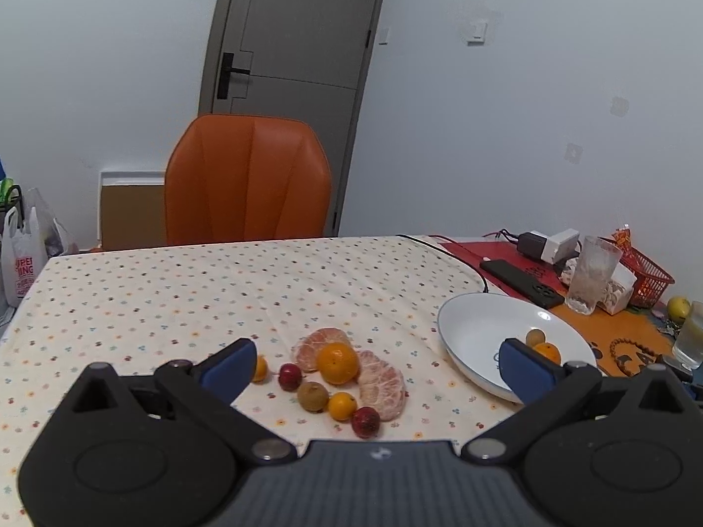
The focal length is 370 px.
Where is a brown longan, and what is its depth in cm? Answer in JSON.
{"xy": [313, 396], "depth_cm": 28.9}
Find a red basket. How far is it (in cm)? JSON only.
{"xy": [646, 278], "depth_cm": 60.2}
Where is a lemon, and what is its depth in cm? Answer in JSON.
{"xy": [679, 307], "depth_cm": 58.4}
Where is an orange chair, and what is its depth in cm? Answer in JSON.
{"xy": [248, 181], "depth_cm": 100.6}
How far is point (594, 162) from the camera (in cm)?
86.7
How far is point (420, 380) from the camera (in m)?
0.360
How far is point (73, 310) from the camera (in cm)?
31.5
